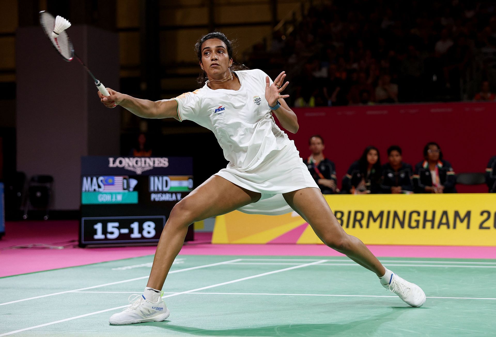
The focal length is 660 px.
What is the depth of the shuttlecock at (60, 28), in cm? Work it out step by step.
Edges: (51, 35), (68, 20)
True size ≈ 14.0 cm
Size in the image = √((68 − 51)² + (35 − 20)²) = 23 px
Distance = focal length × true size / size in the image = 660 × 14.0 / 23 = 401.7 cm
